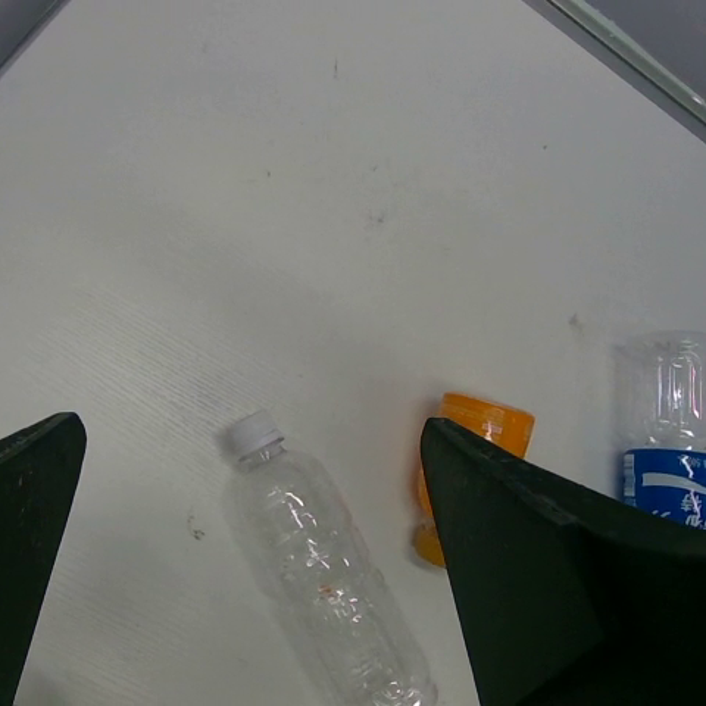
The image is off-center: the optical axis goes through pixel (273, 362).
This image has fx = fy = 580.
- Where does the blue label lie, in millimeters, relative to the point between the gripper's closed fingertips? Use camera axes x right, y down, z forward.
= 296, 73, 267
